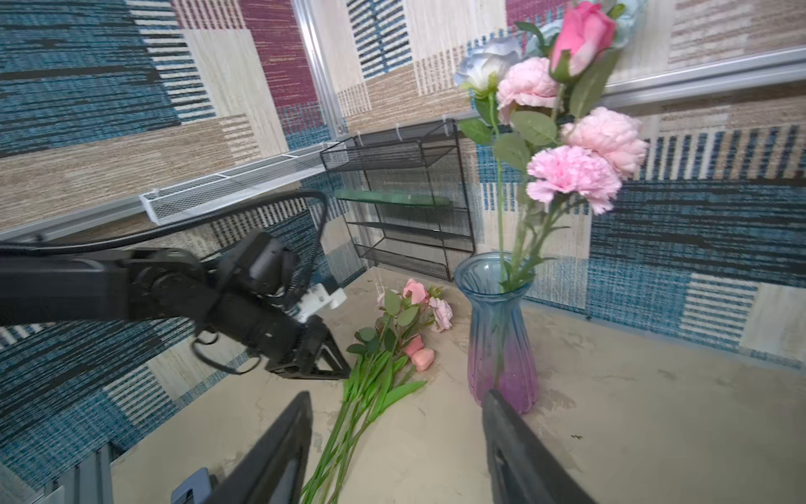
### Tell me how far the end effector's fingertips are from the large pink bloom at column 527, row 86.
A. 21.1 in
B. 13.0 in
B

### In this picture, how far from the camera is the large leaf at column 535, row 124?
A. 19.3 in
B. 7.2 in
C. 4.4 in
D. 11.8 in
D

### is the large leaf at column 535, row 124 more right than the gripper fingers
A. Yes
B. No
A

### Which way is the pink flower at column 605, row 132, left or right of the gripper jaws?
A. right
B. left
A

### Given the wrist camera frame, should the end effector be moved up or down to point directly at the pink flower at column 605, row 132?
A. down
B. up
B

